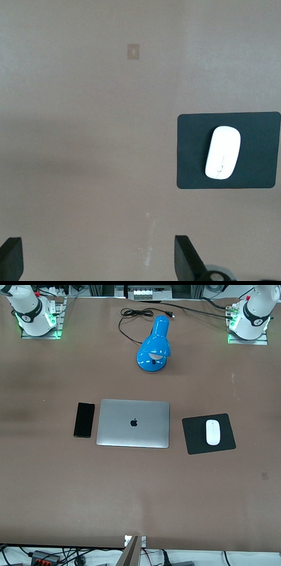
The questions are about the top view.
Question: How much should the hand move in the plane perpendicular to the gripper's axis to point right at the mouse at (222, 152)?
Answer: right: 22.3 centimetres, up: 1.4 centimetres

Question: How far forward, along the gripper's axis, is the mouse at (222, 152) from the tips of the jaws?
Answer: 35.3 centimetres

